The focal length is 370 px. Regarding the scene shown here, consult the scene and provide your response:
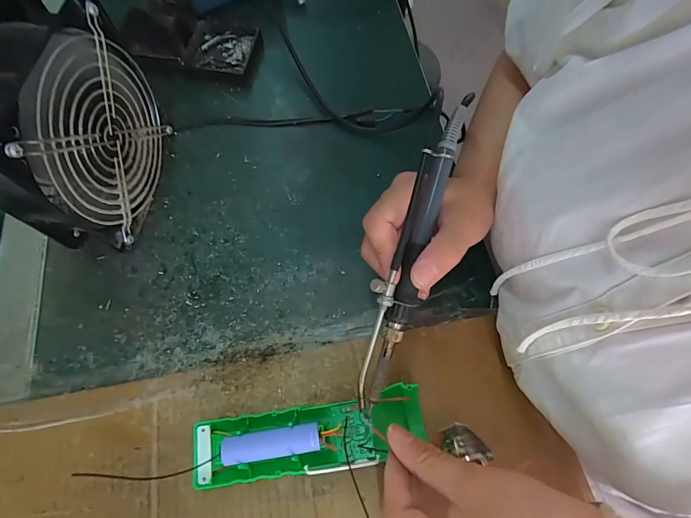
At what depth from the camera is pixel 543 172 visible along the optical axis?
0.755 ft

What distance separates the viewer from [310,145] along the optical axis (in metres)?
0.376

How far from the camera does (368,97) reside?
0.666m

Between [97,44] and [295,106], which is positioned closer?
[97,44]

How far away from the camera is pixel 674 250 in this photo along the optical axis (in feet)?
0.582

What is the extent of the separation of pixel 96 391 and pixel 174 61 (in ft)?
1.000

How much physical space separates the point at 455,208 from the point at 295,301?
155mm

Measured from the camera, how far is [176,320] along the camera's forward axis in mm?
309

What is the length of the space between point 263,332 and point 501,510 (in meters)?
0.201

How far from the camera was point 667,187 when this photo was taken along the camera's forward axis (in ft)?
0.563

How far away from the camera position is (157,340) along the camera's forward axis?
30.2 cm

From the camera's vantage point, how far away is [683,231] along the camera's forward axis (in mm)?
175

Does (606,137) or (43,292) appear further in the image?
(43,292)

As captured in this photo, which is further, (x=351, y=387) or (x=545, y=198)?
(x=351, y=387)

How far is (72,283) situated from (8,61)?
17.2 centimetres

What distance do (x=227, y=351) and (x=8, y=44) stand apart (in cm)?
23.5

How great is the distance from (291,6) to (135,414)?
0.417 metres

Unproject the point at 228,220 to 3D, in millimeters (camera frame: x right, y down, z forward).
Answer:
(-107, -35, 342)

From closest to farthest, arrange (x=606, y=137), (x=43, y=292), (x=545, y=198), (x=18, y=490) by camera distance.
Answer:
(x=606, y=137) < (x=545, y=198) < (x=18, y=490) < (x=43, y=292)

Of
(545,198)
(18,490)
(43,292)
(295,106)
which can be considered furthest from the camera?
(295,106)

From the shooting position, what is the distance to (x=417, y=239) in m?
0.237

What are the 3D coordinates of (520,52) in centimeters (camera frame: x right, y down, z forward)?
(12.9, -15.3, 27.6)

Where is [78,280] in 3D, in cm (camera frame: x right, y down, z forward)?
(-22.4, 1.8, 31.3)
